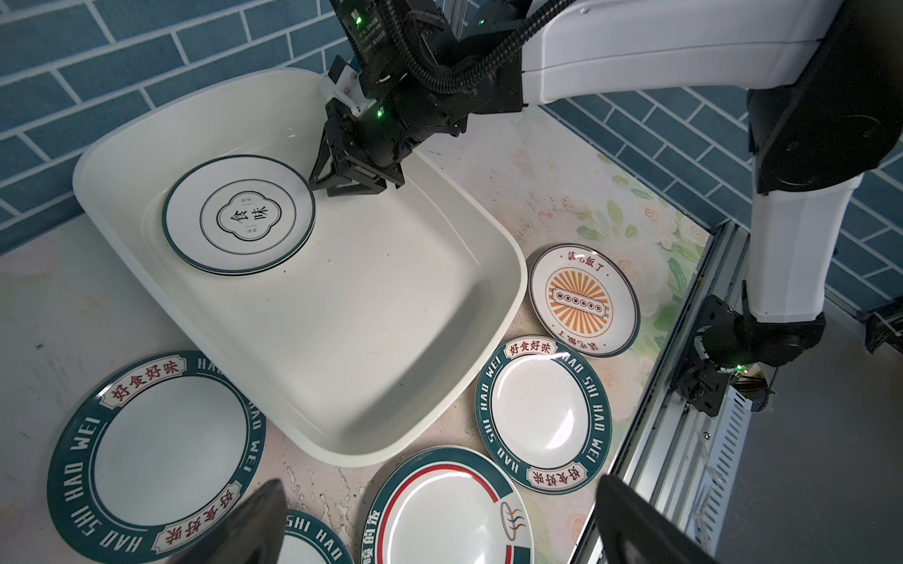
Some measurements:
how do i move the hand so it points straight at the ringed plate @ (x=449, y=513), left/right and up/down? 1.4 cm to the right / 25.9 cm down
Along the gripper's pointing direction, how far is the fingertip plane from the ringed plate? 15.7 cm
